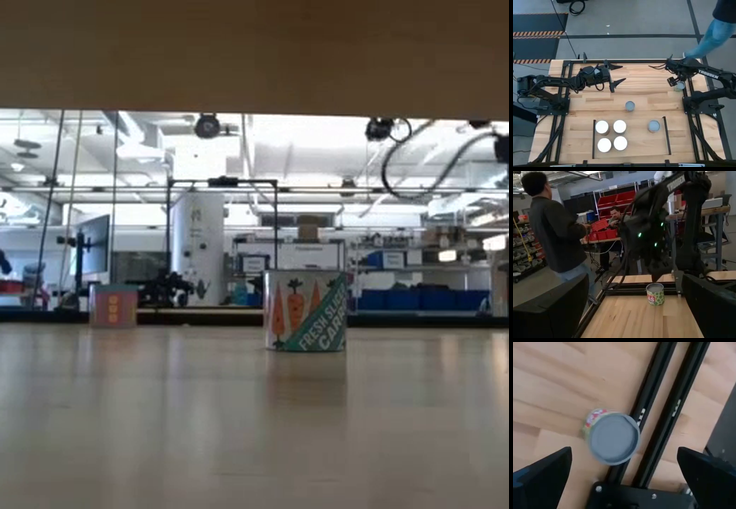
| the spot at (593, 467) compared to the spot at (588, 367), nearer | The spot at (588, 367). |
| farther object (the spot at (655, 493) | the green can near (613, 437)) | The spot at (655, 493). |
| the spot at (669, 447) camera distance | 28.3 centimeters. |
